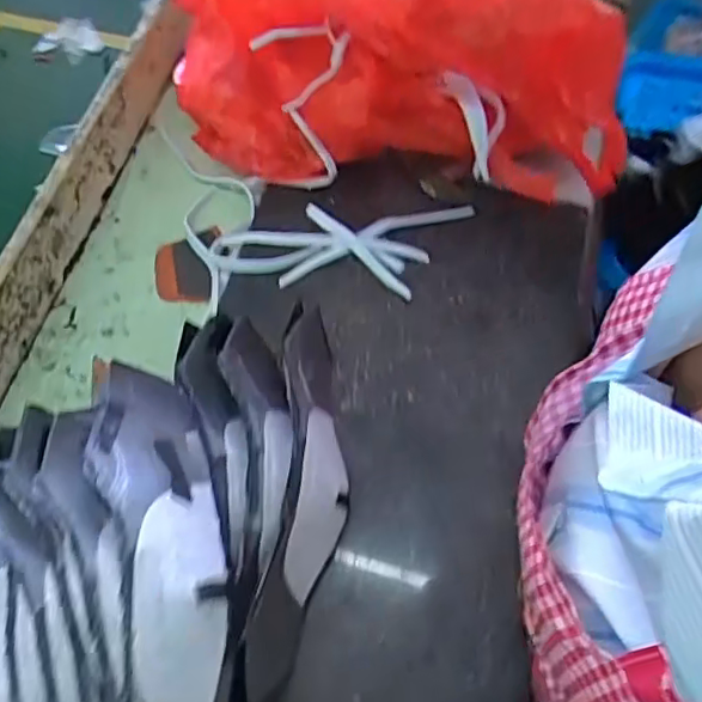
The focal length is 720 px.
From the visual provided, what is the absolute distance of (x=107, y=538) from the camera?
492 millimetres

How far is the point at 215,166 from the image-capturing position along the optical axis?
2.567 ft

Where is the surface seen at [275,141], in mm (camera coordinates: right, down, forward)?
(-78, -217, 734)

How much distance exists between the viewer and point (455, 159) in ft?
2.459

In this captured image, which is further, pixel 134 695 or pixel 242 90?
pixel 242 90

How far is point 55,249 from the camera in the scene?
70.8 cm

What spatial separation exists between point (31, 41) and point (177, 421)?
173.6 cm

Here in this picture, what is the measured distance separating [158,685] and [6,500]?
0.180 metres

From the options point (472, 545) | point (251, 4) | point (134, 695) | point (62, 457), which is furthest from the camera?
point (251, 4)

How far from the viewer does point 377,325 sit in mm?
689

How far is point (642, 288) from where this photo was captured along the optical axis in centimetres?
37.8

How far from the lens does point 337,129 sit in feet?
2.346

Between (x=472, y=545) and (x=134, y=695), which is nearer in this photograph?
(x=134, y=695)

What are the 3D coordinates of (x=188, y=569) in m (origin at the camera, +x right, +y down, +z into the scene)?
(-0.107, 0.144, 0.476)

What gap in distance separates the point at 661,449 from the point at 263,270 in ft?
1.680

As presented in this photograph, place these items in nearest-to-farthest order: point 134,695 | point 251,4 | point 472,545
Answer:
point 134,695
point 472,545
point 251,4

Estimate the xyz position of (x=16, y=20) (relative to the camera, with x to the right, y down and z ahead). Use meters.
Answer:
(-0.970, -0.956, 1.995)

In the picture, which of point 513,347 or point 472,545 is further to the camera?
point 513,347

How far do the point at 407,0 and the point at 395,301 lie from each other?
10.61 inches

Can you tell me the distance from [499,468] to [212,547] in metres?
0.280

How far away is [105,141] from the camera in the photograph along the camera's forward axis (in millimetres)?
758

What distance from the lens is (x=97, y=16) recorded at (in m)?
2.268

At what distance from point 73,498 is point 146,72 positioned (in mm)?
508
